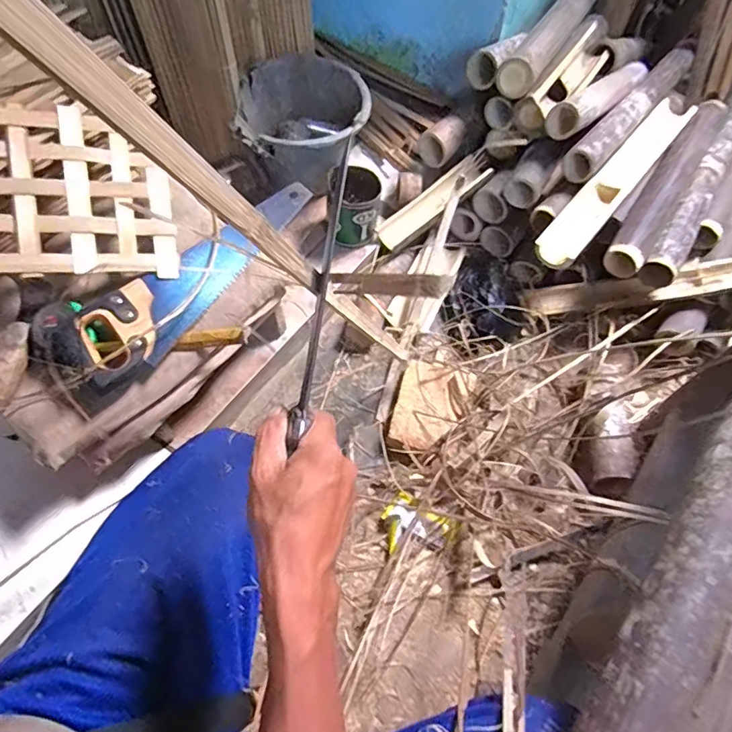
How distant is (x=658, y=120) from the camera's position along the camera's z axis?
95.2 cm

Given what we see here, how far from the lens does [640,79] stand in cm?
100.6

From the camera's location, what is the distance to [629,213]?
867 millimetres

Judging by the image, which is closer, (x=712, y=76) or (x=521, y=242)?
(x=521, y=242)

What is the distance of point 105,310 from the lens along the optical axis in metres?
0.660

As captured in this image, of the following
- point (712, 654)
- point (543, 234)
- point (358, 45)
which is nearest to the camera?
point (712, 654)

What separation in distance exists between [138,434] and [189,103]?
0.634 meters

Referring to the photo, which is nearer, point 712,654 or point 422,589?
point 712,654

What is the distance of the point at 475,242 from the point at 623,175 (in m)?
0.282

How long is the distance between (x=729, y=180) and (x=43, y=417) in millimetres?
1251

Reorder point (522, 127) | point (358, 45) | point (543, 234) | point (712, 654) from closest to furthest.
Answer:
point (712, 654), point (543, 234), point (522, 127), point (358, 45)

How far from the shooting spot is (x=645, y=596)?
454 mm

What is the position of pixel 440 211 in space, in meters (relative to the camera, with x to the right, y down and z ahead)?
(0.140, -0.290, 0.955)

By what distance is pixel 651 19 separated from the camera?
141.7cm

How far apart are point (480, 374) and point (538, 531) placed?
0.270 metres

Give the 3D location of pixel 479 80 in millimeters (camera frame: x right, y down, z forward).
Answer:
(209, -523, 934)

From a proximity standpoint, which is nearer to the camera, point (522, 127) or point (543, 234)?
point (543, 234)

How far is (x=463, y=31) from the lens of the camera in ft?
3.387

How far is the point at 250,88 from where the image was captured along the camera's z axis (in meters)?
0.985

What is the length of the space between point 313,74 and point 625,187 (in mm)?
625

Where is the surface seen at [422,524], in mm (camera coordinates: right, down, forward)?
(87, 242, 779)

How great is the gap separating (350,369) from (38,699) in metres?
0.605

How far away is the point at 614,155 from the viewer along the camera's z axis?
914 millimetres
